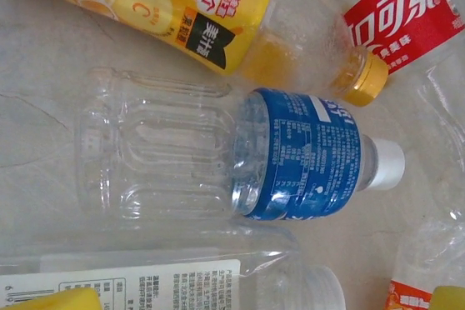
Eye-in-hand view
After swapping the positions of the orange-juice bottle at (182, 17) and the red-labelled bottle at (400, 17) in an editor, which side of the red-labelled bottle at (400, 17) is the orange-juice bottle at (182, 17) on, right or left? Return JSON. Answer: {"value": "right"}
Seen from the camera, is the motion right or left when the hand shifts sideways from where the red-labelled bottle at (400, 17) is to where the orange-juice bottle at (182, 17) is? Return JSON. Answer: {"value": "left"}
